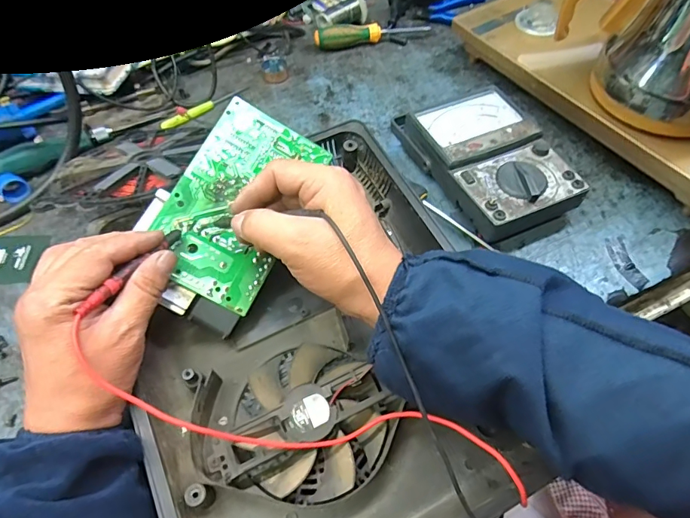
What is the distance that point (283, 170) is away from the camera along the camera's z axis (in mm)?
312

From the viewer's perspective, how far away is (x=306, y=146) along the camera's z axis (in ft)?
1.33

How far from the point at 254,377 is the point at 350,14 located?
1.718ft

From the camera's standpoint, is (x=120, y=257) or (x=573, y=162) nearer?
(x=120, y=257)

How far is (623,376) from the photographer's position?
24.9cm

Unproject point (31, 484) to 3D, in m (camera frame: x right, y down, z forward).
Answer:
(-0.173, 0.124, 0.247)

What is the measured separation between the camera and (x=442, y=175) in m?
0.45

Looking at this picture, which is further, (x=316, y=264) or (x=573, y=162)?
(x=573, y=162)

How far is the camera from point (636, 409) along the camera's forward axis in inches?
9.56

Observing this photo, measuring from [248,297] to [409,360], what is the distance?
15.2 centimetres

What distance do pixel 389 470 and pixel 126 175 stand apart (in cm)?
33.8

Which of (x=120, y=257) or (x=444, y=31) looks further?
(x=444, y=31)

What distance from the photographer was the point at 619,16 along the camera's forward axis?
1.394 ft

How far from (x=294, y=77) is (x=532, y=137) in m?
0.31

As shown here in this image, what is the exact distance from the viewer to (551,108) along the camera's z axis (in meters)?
0.52

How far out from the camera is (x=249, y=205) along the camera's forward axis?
32.4cm

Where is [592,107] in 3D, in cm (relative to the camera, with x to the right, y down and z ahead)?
(25.9, -15.9, 46.9)

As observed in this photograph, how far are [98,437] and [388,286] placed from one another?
197 millimetres

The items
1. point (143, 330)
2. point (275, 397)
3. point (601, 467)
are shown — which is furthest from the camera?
point (275, 397)

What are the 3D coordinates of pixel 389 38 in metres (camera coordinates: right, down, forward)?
(0.063, -0.308, 0.624)

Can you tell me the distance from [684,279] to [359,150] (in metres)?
0.34

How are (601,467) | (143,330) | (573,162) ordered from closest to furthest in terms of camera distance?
(601,467), (143,330), (573,162)

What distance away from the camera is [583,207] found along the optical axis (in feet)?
1.51
